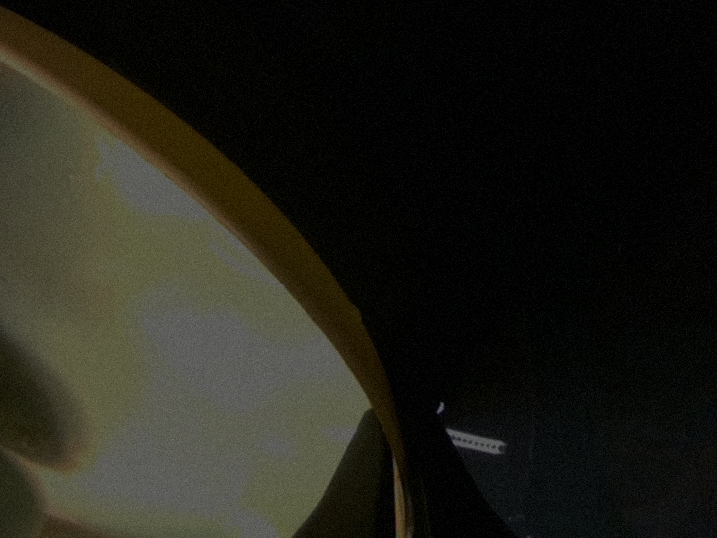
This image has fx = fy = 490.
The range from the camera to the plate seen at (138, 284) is 10.1 centimetres.
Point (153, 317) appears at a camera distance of 10.4 centimetres.
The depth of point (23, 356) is 12.6 centimetres.
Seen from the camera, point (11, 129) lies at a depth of 9.1 centimetres.
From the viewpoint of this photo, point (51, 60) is 7.0 centimetres away.
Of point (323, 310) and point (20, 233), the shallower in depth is point (323, 310).
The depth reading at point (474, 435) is 10.1 centimetres.
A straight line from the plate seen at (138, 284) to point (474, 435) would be 7.6 centimetres long.
